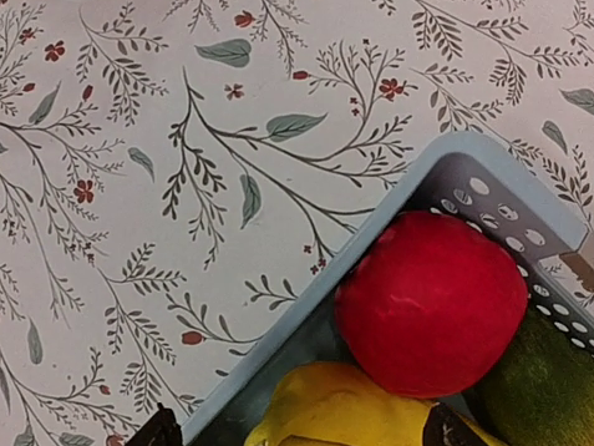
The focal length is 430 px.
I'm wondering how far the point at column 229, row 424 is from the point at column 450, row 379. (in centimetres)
11.6 centimetres
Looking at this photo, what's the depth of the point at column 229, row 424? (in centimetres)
19.8 centimetres
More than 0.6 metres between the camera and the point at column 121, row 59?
No
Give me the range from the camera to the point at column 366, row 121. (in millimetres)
221 millimetres
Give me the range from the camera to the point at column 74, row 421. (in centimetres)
20.0 centimetres
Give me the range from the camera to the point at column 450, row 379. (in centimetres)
14.1 centimetres
